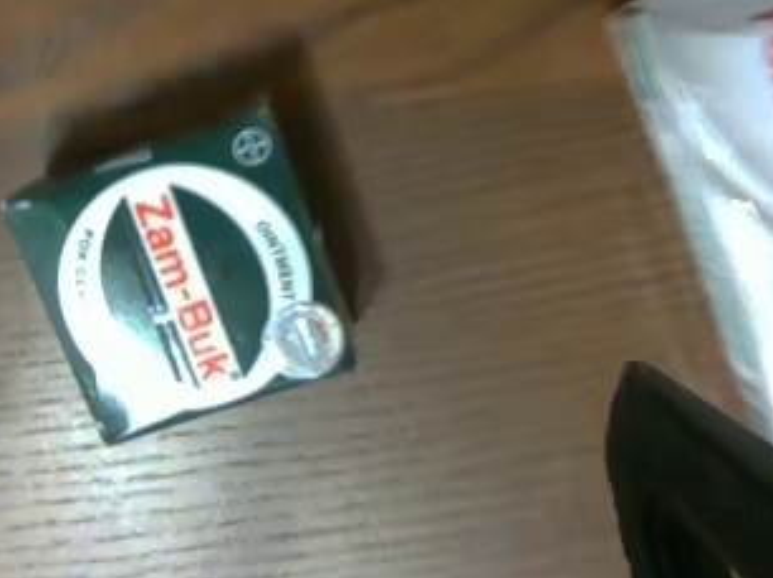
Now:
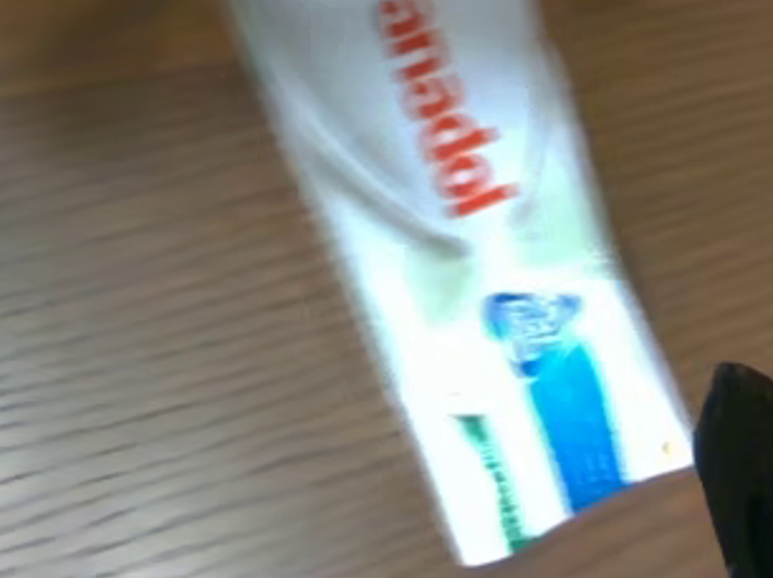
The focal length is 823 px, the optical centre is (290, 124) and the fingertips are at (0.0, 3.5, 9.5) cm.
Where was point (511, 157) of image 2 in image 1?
out of view
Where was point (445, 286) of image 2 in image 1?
out of view
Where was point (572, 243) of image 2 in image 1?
out of view
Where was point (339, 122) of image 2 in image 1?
[725, 135]
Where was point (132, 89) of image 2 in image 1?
[522, 97]
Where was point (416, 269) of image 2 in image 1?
out of view
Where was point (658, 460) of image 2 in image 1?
out of view
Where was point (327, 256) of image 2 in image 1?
[686, 245]
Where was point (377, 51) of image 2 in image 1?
[765, 78]
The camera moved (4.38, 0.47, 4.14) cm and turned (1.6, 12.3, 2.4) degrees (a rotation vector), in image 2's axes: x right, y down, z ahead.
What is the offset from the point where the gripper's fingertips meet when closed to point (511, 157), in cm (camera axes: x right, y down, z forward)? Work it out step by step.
In image 1: out of view, so can't triangulate
Depth ≈ 14.4 cm
Right of the camera = (x − centre x) × depth ÷ focal length = (511 − 290) × 14.4 ÷ 823 = 3.9 cm
Down from the camera = (y − centre y) × depth ÷ focal length = (157 − 124) × 14.4 ÷ 823 = 0.6 cm
From the fingertips = (right, down, depth) − fingertips = (3.9, 0.6, 14.4) − (0.0, 3.5, 9.5) = (3.9, -2.9, 4.9) cm
Between the fingers? no
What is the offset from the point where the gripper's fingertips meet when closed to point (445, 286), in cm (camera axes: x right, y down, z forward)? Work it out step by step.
In image 1: out of view, so can't triangulate
Depth ≈ 14.5 cm
Right of the camera = (x − centre x) × depth ÷ focal length = (445 − 290) × 14.5 ÷ 823 = 2.7 cm
Down from the camera = (y − centre y) × depth ÷ focal length = (286 − 124) × 14.5 ÷ 823 = 2.9 cm
From the fingertips = (right, down, depth) − fingertips = (2.7, 2.9, 14.5) − (0.0, 3.5, 9.5) = (2.7, -0.6, 5.0) cm
Between the fingers? no
